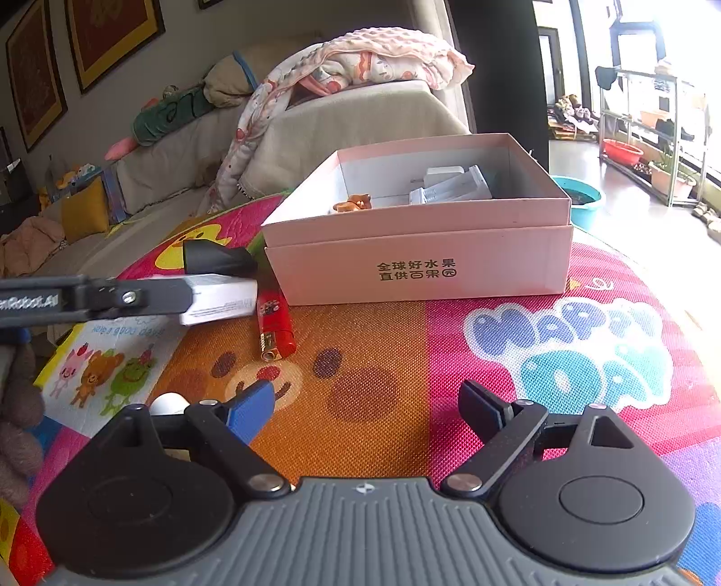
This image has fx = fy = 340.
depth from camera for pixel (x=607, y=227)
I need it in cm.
roughly 122.2 centimetres
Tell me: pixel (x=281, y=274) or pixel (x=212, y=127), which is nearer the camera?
pixel (x=281, y=274)
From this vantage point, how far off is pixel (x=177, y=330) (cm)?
roughly 25.9 centimetres
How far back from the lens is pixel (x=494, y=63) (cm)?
roughly 71.1 centimetres
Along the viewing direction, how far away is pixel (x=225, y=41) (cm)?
roughly 94.2 centimetres
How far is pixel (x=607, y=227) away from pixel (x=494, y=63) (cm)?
roughly 96.2 centimetres
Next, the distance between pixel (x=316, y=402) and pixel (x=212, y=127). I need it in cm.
roughly 120.7 centimetres
